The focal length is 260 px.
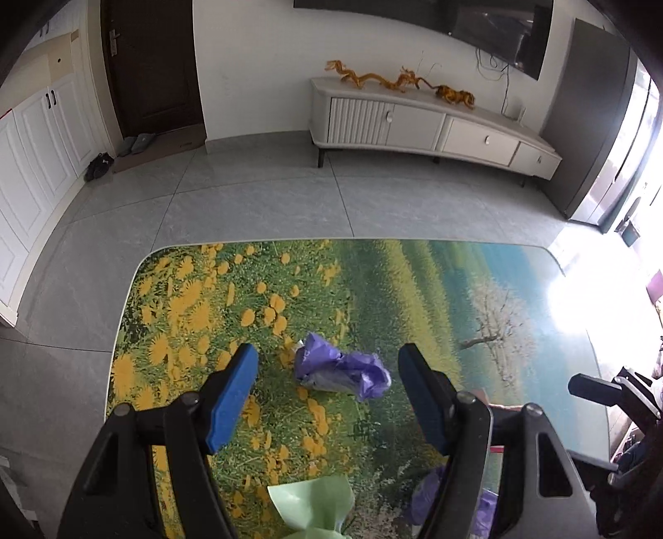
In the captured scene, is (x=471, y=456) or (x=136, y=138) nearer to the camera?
(x=471, y=456)

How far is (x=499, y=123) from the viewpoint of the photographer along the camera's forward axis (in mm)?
1010

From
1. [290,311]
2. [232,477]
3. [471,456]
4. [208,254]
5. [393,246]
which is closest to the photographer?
[471,456]

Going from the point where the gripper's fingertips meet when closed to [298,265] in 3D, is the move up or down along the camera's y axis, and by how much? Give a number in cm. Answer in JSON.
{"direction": "up", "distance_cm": 4.8}

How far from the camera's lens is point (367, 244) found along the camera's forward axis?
26.3 centimetres

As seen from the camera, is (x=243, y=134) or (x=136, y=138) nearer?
(x=243, y=134)

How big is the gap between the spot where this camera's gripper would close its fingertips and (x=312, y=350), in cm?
3.8

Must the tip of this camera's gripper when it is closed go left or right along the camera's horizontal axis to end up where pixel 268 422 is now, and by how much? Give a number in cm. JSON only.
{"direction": "left", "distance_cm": 4.4}

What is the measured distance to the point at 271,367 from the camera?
0.612 feet

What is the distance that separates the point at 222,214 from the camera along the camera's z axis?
943mm

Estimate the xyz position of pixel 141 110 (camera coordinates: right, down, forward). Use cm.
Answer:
(-148.5, -134.6, 126.2)

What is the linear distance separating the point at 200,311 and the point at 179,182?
1.214 meters

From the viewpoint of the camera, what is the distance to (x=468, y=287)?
0.789ft

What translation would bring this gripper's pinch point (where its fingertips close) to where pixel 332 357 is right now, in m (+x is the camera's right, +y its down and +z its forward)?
(0.003, 0.017, 0.034)

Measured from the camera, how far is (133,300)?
0.207 meters

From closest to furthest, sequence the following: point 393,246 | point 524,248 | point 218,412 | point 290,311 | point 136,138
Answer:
point 218,412, point 290,311, point 393,246, point 524,248, point 136,138

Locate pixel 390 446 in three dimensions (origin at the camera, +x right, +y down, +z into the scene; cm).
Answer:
(4.6, 12.4, 15.5)

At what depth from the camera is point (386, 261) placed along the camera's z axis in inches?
9.90

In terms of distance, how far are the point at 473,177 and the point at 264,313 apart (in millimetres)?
1591

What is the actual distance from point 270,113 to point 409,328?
1.354 meters

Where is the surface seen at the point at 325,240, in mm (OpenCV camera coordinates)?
(-3, -40, 261)

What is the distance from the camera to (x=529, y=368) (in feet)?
0.620

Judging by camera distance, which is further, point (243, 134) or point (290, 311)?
point (243, 134)

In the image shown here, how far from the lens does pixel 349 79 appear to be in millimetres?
937

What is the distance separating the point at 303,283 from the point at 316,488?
174 millimetres

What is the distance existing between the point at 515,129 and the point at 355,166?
3.559 feet

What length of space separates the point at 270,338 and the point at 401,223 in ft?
2.906
